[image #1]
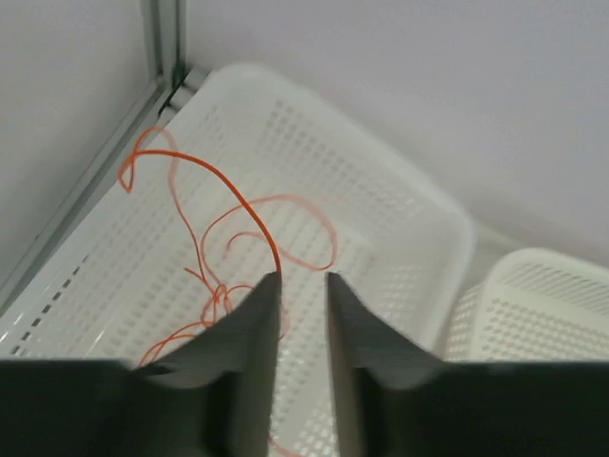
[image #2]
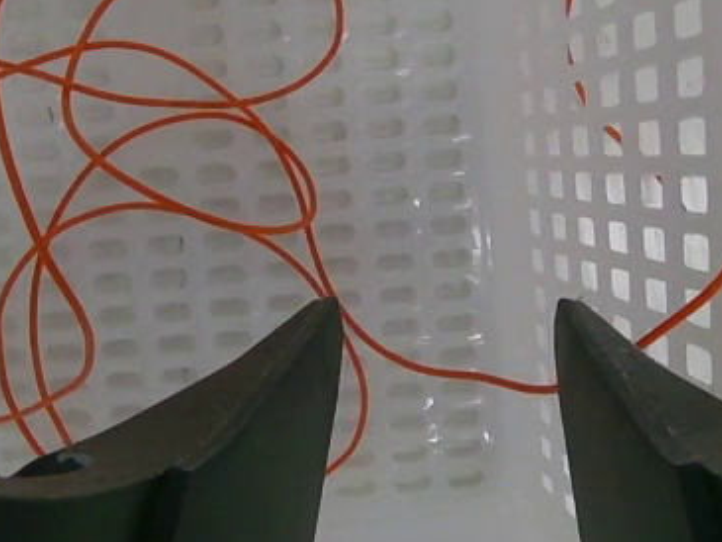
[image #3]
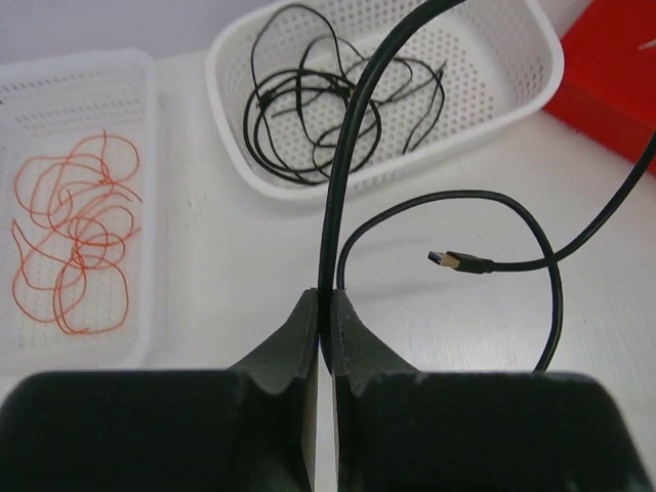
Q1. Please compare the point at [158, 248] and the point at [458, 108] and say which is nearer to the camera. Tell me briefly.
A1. Should be the point at [158, 248].

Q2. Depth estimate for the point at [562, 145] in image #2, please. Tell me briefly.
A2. Depth: 0.184 m.

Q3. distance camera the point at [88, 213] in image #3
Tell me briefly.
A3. Maybe 0.497 m.

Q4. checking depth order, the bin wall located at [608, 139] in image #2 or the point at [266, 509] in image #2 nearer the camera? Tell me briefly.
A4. The point at [266, 509] in image #2, I think.

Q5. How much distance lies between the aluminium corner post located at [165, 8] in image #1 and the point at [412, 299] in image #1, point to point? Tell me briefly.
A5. Straight line: 0.344 m.

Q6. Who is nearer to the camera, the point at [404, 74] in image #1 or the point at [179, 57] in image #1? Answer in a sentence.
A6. That's the point at [404, 74] in image #1.

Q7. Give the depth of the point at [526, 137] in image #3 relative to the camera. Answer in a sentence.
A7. The depth is 0.473 m.

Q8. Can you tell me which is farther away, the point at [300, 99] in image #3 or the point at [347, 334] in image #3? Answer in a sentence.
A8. The point at [300, 99] in image #3 is farther.

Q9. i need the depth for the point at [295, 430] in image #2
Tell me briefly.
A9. Roughly 0.114 m.

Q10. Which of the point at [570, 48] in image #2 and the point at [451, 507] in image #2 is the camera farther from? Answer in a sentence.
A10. The point at [451, 507] in image #2 is further.

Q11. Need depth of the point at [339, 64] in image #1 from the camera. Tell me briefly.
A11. Depth: 0.398 m.

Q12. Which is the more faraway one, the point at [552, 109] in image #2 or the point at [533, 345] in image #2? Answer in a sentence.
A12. The point at [533, 345] in image #2 is farther.

